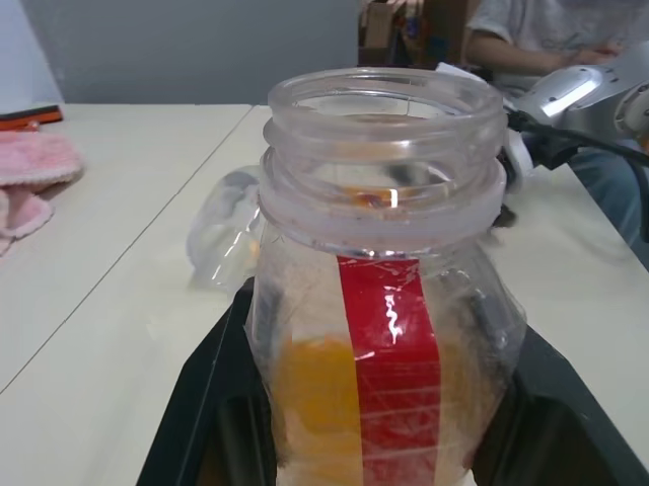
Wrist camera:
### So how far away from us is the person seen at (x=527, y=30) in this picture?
Estimated at 94.7cm.

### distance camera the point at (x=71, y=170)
Estimated at 40.8cm.

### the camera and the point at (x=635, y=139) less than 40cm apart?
Yes

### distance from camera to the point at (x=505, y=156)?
The point at (x=505, y=156) sits about 29.7cm away.

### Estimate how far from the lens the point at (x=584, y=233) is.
It's about 31.0cm away.

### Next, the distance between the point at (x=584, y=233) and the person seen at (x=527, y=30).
They're about 86.5cm apart.

